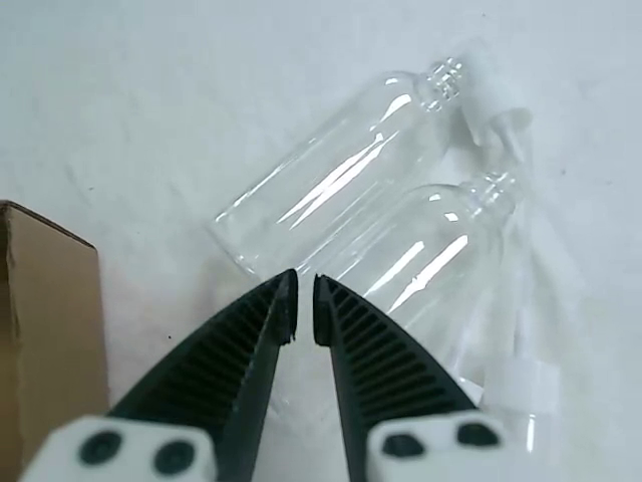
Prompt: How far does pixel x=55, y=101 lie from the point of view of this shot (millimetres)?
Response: Approximately 223mm.

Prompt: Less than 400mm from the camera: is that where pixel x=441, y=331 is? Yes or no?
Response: Yes.

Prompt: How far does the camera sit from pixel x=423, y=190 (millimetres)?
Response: Approximately 190mm.

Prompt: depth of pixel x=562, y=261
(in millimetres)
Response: Approximately 176mm.

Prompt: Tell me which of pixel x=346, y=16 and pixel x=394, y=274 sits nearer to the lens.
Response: Pixel x=394, y=274.

